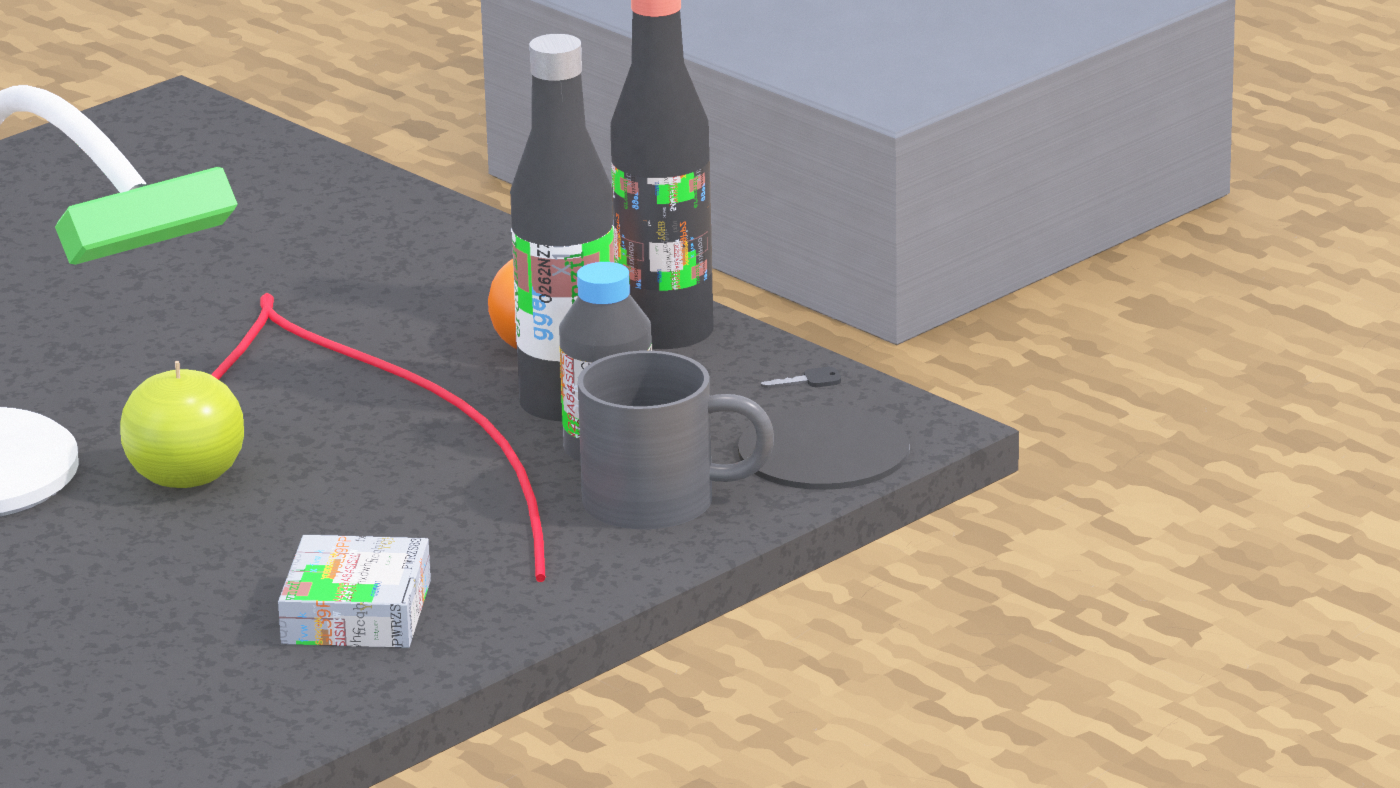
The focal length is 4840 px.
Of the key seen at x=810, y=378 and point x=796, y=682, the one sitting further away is point x=796, y=682.
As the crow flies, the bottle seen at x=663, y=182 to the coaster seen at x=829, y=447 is 0.20 meters.
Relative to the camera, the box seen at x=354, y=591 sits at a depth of 2.65 meters.
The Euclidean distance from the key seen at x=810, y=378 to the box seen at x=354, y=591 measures 0.40 meters.
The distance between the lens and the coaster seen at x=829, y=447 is 2.84 meters.
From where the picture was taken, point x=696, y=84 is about 4.49 meters away.
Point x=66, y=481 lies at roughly 2.82 meters from the camera.
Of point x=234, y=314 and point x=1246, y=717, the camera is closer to point x=234, y=314.
